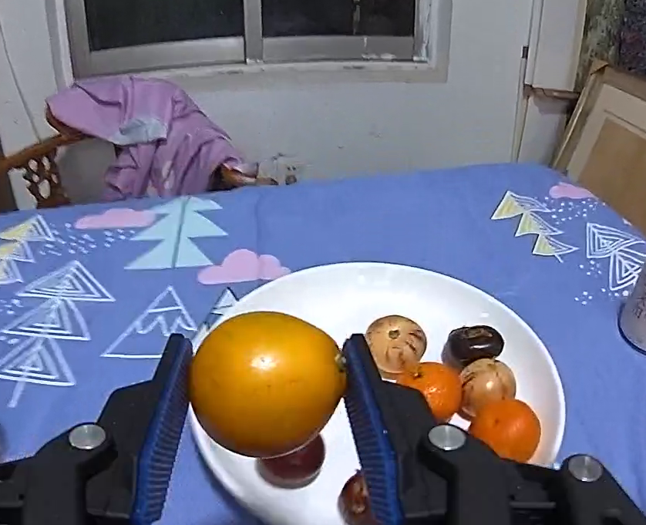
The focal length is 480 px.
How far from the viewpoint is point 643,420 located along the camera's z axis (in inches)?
12.01

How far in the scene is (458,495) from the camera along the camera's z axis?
68 mm

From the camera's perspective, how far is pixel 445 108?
140.5cm

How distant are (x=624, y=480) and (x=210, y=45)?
4.608 ft

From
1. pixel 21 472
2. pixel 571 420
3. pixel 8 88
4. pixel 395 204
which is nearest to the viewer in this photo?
pixel 21 472

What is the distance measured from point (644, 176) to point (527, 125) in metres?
0.476

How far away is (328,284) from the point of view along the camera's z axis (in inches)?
15.60

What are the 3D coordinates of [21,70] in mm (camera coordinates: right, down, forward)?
(-838, -538, 1060)

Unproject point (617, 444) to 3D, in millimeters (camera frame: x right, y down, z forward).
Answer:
(227, 139, 291)

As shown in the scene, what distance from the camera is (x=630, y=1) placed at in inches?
46.35

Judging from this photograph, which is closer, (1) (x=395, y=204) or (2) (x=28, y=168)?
(1) (x=395, y=204)

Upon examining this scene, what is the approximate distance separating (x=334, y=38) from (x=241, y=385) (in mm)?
1417

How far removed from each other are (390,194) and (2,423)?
1.579 feet

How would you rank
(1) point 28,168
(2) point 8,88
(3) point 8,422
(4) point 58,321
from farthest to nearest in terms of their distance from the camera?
(2) point 8,88
(1) point 28,168
(4) point 58,321
(3) point 8,422

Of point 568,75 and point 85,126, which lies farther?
point 568,75

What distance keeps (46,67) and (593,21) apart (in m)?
1.735

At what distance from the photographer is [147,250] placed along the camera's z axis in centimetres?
46.9

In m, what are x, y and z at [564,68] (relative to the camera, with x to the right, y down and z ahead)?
(0.833, -0.625, 1.354)

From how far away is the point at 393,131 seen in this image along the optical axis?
1.414 meters

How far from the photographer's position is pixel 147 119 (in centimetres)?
95.6

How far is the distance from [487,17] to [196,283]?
1.287 metres

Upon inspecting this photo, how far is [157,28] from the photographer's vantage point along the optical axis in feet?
4.047

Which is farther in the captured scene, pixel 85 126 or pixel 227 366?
pixel 85 126
